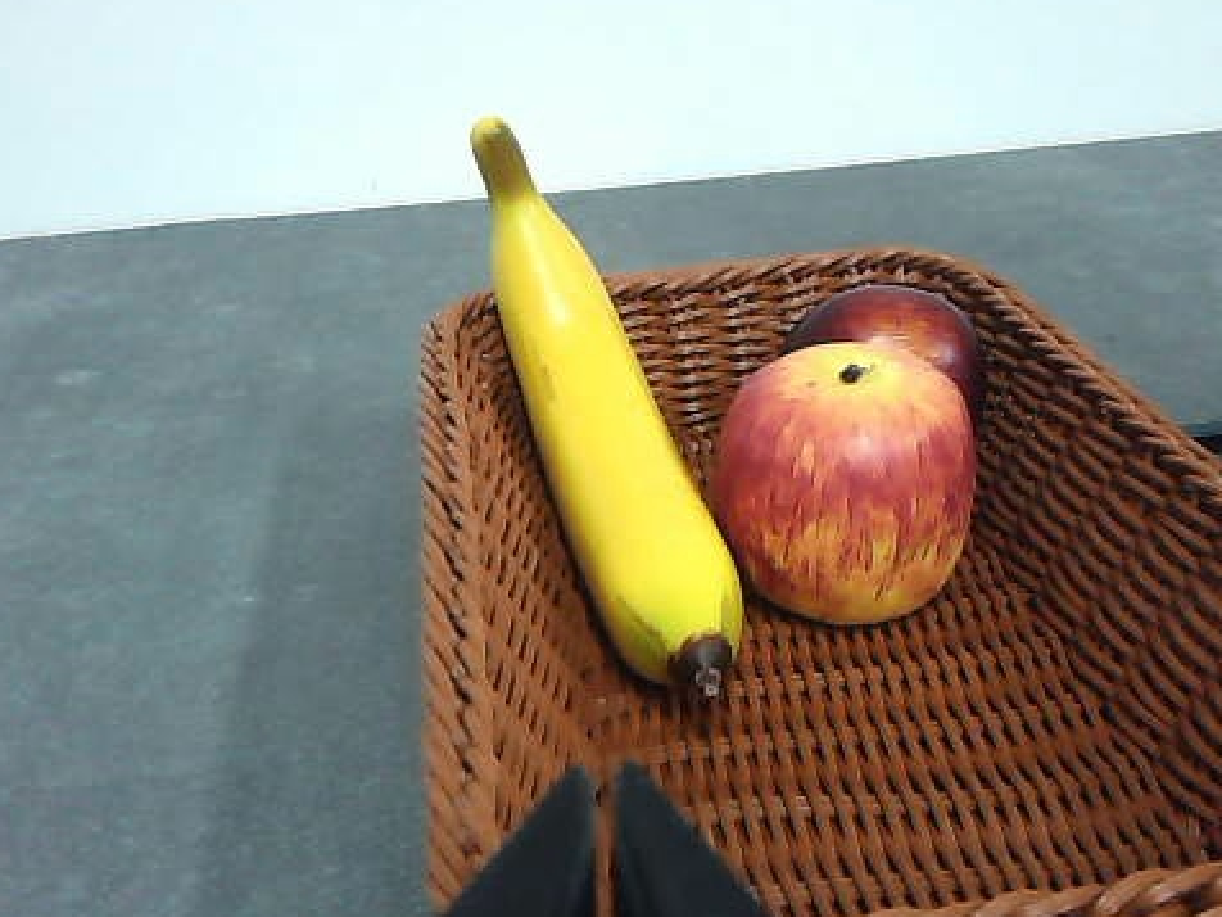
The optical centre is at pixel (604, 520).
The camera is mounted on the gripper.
[request] How is the red apple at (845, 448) positioned relative to the camera? Give its x, y, z in centimetres, where the axes are x right, y down, z forward.
[reply] [6.0, -1.8, 29.1]
[request] Using the camera axes x right, y down, z forward, what are the x, y, z coordinates of the yellow banana in centimetres?
[reply] [1.1, 0.7, 28.7]
